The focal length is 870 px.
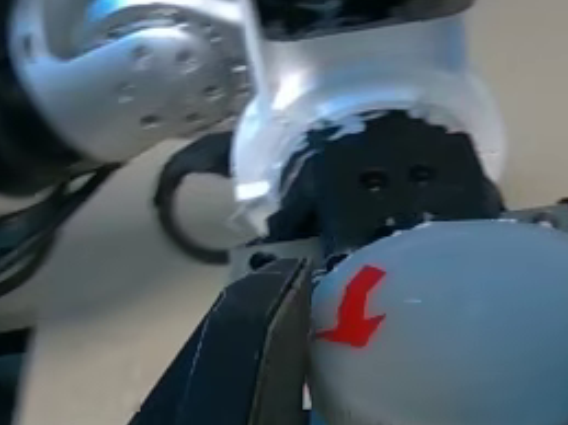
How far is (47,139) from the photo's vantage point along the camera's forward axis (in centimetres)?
30.4

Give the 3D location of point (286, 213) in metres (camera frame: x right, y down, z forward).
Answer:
(0.001, 0.000, 0.190)

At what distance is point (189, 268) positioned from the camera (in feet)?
1.47

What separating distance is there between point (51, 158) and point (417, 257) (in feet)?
0.67

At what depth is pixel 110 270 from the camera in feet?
1.50

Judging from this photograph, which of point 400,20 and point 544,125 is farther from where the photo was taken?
point 544,125

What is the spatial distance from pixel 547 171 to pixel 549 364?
0.37m

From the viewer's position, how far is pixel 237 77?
283mm

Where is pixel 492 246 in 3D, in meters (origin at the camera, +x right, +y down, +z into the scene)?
(0.033, 0.005, 0.136)

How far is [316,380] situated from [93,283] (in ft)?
1.13

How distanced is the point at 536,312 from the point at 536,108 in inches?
16.72

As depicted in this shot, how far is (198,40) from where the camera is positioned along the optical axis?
10.67 inches

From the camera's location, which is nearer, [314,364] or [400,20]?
[314,364]

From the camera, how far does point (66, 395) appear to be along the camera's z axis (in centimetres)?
39.0

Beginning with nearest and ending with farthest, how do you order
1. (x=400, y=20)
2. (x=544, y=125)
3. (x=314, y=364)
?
(x=314, y=364), (x=400, y=20), (x=544, y=125)

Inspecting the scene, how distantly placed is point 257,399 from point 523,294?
5.2 centimetres

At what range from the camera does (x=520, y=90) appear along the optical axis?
0.54 meters

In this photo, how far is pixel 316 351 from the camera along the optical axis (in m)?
0.12

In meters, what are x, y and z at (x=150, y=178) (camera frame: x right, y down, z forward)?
(-0.077, -0.020, 0.524)

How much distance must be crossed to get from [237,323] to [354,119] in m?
0.11

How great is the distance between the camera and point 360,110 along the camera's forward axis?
0.20 m

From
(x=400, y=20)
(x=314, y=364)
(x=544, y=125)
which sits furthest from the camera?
(x=544, y=125)
